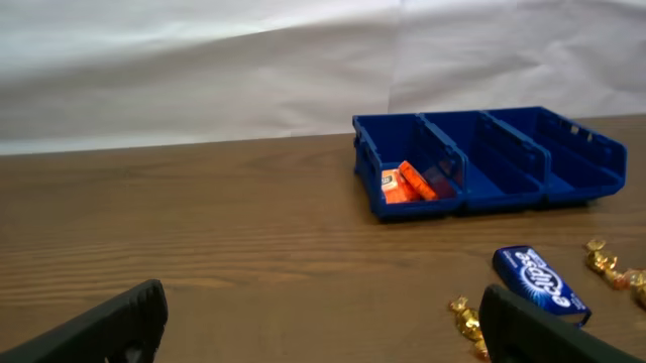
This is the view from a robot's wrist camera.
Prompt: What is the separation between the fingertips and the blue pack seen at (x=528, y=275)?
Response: about 27.8 cm

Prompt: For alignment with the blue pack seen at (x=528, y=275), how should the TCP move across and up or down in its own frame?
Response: right by 18.1 cm / down by 13.1 cm

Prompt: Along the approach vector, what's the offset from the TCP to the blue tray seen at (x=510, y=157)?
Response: about 34.2 cm

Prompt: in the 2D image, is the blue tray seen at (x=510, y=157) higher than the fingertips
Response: yes

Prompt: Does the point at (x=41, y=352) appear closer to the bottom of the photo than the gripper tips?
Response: yes

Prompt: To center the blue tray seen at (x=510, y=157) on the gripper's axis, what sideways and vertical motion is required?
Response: right by 23.4 cm / down by 8.8 cm

